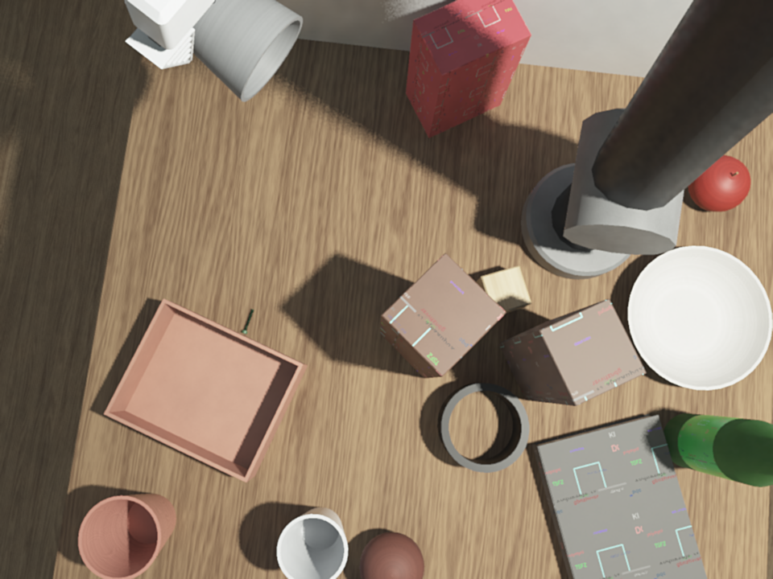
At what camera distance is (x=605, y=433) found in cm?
72.9

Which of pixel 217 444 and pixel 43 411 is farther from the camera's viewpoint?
pixel 43 411

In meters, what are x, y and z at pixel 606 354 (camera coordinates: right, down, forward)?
(0.185, 0.054, 0.572)

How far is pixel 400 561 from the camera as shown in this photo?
673 mm

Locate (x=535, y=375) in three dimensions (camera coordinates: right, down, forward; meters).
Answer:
(0.144, 0.083, 0.660)

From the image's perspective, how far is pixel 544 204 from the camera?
0.754 m

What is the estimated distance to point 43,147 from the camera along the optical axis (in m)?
1.600

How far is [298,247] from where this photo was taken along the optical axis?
2.557ft

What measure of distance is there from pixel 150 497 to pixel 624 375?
479 millimetres

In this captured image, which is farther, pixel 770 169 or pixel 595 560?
pixel 770 169

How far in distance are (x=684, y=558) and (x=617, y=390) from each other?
0.183m

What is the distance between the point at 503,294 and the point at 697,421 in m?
0.235

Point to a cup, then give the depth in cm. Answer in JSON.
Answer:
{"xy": [313, 546], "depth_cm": 73.1}

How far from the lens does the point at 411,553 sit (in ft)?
2.242

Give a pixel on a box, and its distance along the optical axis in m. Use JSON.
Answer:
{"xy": [572, 356], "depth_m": 0.571}

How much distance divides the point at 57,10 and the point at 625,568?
5.589ft

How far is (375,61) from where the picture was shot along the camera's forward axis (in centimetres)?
81.1

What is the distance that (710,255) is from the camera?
75.3 centimetres
